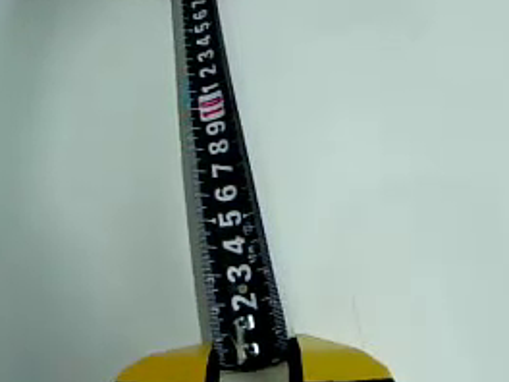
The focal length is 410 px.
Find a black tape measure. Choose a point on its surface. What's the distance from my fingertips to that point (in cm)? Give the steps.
Where the fingertips would meet: at (253, 339), depth ≈ 12.5 cm
Black tape measure: at (236, 280), depth ≈ 13.2 cm
Ahead = object depth − fingertip depth = 13.2 − 12.5 = 0.7 cm
Right of the fingertips ≈ -0.6 cm
Down from the fingertips ≈ -1.9 cm
Total distance = √(ahead² + right² + down²) = √(0.7² + (-0.6)² + (-1.9)²) = 2.1 cm
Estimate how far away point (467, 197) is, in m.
0.154
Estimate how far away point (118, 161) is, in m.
0.169
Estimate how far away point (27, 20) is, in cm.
22.4
